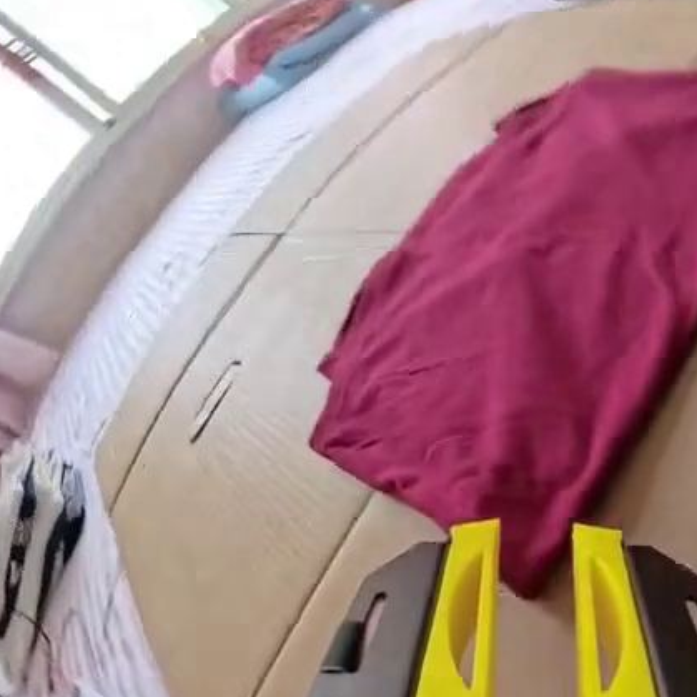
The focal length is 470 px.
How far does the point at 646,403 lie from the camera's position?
0.981ft

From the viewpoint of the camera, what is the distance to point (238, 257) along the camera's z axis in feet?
3.927

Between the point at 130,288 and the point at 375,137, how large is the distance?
1.593 m

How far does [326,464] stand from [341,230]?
1.569ft

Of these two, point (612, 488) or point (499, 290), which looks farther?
point (499, 290)

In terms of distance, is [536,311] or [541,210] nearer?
[536,311]

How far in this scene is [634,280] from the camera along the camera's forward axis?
372mm

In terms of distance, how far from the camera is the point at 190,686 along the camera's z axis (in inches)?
19.82

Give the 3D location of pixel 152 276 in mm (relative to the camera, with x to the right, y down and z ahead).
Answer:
(-831, -340, 2032)

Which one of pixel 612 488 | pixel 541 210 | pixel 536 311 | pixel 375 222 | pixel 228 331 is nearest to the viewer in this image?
pixel 612 488

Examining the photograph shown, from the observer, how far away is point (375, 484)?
1.397 ft

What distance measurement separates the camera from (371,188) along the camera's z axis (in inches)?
35.56

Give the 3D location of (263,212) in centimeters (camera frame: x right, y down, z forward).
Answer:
(-23.2, -36.0, 128.4)

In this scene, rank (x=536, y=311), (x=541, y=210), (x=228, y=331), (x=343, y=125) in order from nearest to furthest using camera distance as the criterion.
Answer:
(x=536, y=311) → (x=541, y=210) → (x=228, y=331) → (x=343, y=125)

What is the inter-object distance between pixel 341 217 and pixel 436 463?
633mm

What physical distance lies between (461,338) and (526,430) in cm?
13.9

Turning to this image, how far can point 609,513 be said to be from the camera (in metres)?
0.279

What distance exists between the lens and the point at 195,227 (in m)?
1.978

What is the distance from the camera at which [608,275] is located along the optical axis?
39.4 centimetres

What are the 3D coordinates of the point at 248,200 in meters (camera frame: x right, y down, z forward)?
(-0.345, -0.497, 1.622)

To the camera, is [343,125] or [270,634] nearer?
[270,634]

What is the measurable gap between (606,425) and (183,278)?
1.530 meters

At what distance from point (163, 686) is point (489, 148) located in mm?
886
